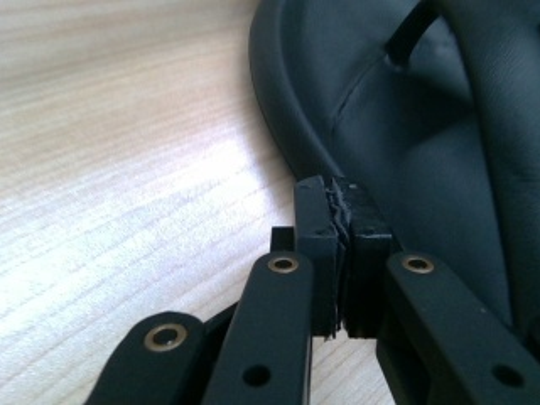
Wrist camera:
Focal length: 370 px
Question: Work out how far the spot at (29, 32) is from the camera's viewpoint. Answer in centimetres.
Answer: The depth is 13.2 cm.

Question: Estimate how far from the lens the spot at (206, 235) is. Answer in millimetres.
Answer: 124 mm or so.

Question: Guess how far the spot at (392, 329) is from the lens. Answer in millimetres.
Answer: Its depth is about 76 mm.

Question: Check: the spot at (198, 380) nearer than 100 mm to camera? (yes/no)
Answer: yes

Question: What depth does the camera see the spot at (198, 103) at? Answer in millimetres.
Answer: Maybe 140 mm.

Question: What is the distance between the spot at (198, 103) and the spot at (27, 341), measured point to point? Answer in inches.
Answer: Close to 3.6 in.

